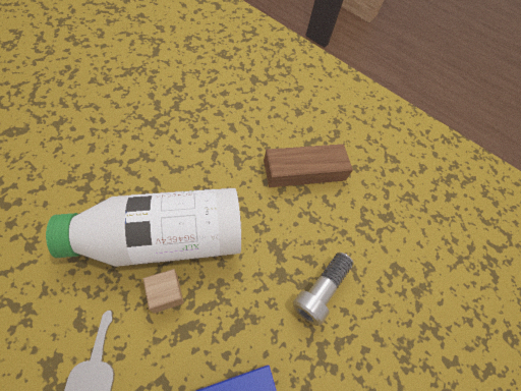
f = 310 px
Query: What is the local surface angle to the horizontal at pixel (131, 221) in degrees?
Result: 10
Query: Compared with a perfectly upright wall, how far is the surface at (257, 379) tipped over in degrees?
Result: 90
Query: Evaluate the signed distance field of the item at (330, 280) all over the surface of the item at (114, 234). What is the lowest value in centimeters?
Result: 5.1
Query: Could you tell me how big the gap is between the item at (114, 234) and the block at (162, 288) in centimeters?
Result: 0.6
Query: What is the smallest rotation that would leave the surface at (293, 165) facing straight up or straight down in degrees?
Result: 0
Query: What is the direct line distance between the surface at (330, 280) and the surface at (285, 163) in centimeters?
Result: 10.4
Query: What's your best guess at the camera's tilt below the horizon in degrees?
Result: 61
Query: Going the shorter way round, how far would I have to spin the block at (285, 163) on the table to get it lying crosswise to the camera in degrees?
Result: 10
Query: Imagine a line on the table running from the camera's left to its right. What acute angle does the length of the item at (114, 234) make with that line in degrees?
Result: 8
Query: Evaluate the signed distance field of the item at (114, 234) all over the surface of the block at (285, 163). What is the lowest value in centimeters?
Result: 3.7
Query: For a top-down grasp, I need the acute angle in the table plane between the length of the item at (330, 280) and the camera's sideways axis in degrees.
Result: 51
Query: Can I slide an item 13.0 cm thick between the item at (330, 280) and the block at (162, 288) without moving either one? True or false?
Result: false
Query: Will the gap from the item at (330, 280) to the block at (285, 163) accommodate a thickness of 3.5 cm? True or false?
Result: true
